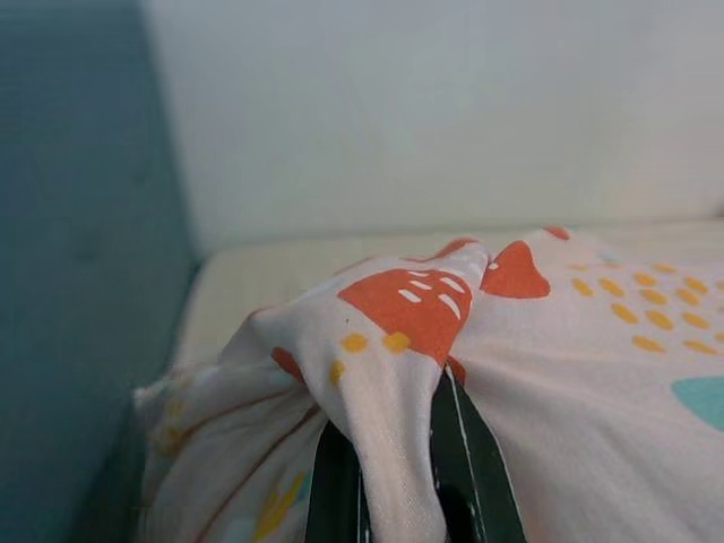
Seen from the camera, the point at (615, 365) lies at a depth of 12 centimeters.
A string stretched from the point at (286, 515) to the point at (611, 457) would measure 7 centimeters.
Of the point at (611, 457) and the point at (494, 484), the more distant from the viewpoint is the point at (611, 457).
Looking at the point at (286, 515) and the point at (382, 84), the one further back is the point at (382, 84).
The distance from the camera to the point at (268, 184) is 86 centimeters.
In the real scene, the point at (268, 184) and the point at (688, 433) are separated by 82 centimeters, point to point.
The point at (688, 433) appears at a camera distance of 10 centimeters.
